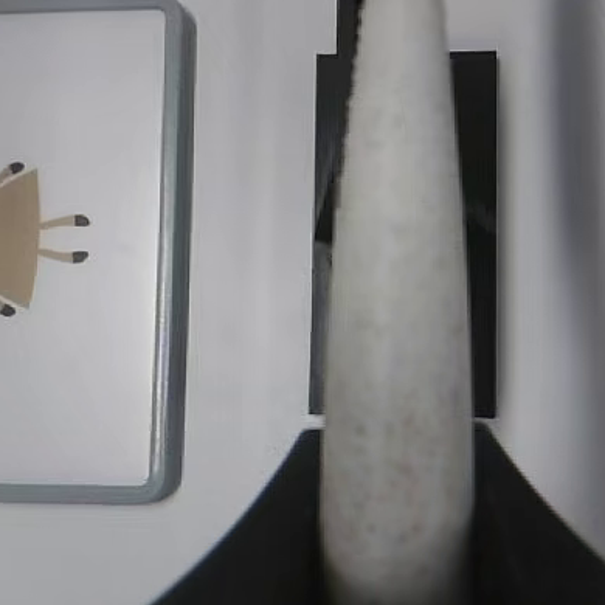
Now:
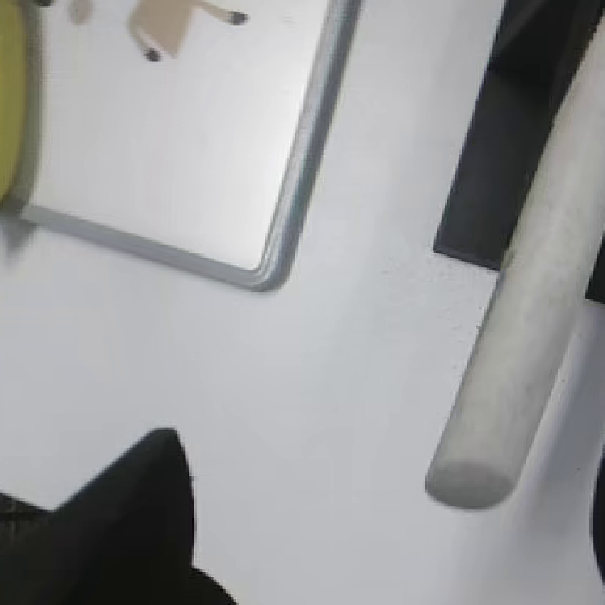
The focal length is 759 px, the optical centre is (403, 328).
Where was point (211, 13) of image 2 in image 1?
[54, 258]
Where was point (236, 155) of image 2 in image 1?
[106, 382]
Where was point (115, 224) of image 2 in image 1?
[4, 477]
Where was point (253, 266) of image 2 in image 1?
[143, 481]
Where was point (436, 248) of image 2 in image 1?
[312, 412]
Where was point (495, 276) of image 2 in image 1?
hidden
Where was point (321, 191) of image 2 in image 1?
[196, 392]
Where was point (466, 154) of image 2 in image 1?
[318, 324]
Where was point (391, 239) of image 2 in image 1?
[272, 419]
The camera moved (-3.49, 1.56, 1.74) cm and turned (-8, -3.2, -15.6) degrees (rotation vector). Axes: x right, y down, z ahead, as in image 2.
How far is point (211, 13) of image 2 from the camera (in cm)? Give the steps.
Same point in image 1: (54, 258)
Lens distortion: small
Corrected for the turn = (54, 258) rotated by (8, 3.2, 15.6) degrees = (140, 66)
Shift in x = 140 - 211 = -71 px
Pixels from centre = 140 - 403 = -263 px
Depth = (focal length * move right - pixels from centre * move ahead) / shift = (759 * (-3.49) - (-263) * 1.74) / (-71) = (-2648.91 - (-457.62)) / (-71) = -2191.29 / (-71) = 30.9 cm
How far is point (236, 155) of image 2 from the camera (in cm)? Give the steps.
Same point in image 1: (106, 382)
Lens distortion: small
Corrected for the turn = (106, 382) rotated by (8, 3.2, 15.6) degrees = (162, 202)
Shift in x = 162 - 236 = -74 px
Pixels from centre = 162 - 403 = -241 px
Depth = (focal length * move right - pixels from centre * move ahead) / shift = (759 * (-3.49) - (-241) * 1.74) / (-74) = (-2648.91 - (-419.34)) / (-74) = -2229.57 / (-74) = 30.1 cm
